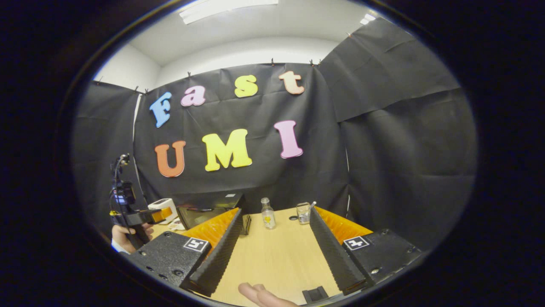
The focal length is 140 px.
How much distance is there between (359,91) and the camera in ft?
2.09

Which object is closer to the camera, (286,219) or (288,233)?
(288,233)

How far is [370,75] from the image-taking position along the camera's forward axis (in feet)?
1.64

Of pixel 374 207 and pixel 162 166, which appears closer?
pixel 374 207

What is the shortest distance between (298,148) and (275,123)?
269mm

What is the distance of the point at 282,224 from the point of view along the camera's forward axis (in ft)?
2.16

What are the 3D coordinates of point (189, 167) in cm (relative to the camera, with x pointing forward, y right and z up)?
(90.3, -63.6, -10.2)

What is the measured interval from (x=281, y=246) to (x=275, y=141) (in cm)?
77.2

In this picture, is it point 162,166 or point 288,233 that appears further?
point 162,166

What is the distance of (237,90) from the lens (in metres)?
1.00

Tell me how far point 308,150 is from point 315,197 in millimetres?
415

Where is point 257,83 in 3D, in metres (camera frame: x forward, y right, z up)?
(1.019, -0.130, 0.702)

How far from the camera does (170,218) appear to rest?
0.65m

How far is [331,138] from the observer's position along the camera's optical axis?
3.197 ft

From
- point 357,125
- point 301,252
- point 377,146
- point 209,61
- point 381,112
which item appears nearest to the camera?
point 301,252

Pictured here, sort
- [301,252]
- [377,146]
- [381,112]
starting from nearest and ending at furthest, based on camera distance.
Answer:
[301,252] < [381,112] < [377,146]

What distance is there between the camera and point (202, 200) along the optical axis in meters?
0.67

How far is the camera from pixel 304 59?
1078mm

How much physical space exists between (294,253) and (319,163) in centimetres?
75.5

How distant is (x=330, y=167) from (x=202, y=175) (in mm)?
971

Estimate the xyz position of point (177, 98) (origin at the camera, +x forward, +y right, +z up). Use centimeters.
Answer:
(89.9, -86.6, 59.2)

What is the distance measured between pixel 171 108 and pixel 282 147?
1.06 meters

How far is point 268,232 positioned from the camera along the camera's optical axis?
0.59 m
